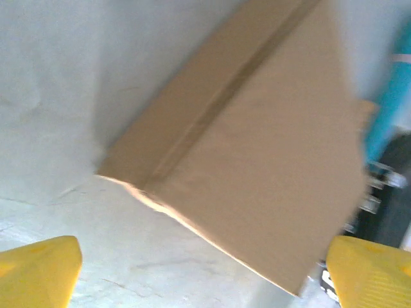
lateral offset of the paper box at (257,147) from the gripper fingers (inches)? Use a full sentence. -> Seen from the wrist camera, the paper box at (257,147) is offset from the fingertips by 1.3 in right.
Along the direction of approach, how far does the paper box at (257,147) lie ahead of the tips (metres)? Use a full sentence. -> Looking down the gripper's axis, the fingertips are behind the paper box at (257,147) by 0.076 m.
